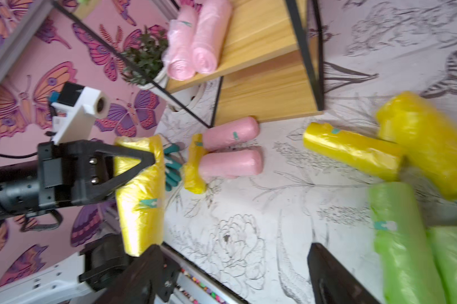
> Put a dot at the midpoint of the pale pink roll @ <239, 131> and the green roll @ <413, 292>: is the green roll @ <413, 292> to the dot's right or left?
Right
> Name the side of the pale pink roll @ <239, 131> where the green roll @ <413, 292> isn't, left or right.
Left
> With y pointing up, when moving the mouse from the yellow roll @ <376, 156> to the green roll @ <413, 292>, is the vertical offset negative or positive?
Negative
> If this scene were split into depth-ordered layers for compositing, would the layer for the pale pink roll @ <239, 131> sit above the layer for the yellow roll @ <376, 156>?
No
